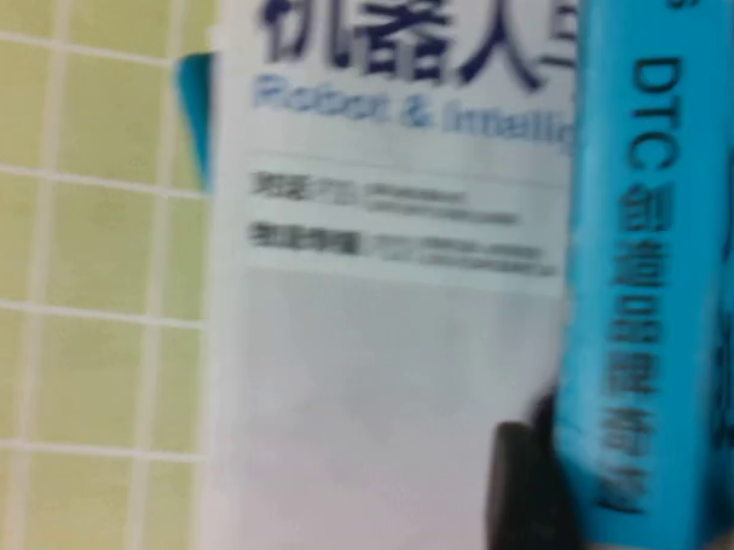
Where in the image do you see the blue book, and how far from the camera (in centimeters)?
(634,283), 9.7 centimeters

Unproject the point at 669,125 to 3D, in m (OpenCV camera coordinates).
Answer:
(0.039, -0.020, 0.097)

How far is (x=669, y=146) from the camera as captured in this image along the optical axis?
0.10m

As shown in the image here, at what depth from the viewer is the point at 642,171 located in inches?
3.84

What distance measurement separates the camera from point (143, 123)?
0.910ft

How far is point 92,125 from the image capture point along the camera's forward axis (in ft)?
0.90

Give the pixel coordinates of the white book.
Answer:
(386, 221)

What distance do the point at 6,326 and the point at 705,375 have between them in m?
0.24

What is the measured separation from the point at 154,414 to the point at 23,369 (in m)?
0.05

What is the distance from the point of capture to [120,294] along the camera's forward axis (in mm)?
272

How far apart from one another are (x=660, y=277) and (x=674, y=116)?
0.069 ft

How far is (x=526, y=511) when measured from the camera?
0.285 feet

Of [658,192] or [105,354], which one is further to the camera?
[105,354]

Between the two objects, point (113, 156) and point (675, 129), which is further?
point (113, 156)

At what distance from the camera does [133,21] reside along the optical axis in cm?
27.9

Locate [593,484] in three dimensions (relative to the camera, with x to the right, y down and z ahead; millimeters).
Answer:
(29, 27, 97)

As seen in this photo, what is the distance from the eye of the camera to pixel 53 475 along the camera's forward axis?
265 millimetres

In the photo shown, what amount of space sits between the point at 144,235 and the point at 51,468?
0.09 m
